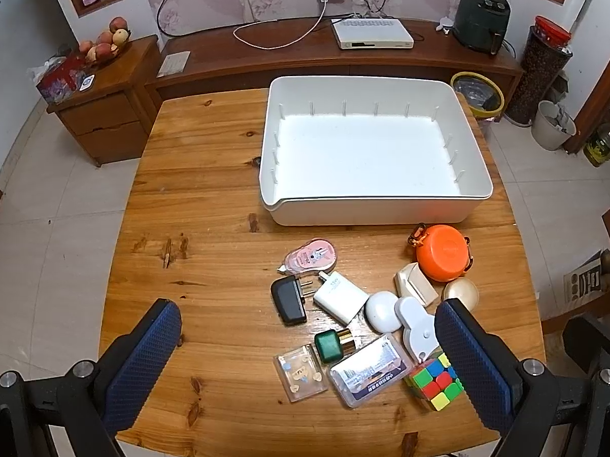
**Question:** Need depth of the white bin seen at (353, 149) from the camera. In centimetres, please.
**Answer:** 49.3 centimetres.

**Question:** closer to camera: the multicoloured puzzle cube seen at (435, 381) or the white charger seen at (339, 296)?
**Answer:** The multicoloured puzzle cube.

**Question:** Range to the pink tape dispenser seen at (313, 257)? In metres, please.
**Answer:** 0.390 metres.

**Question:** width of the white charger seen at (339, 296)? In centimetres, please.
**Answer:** 5.3 centimetres.

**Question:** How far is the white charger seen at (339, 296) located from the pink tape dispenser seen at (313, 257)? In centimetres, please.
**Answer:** 6.1 centimetres.

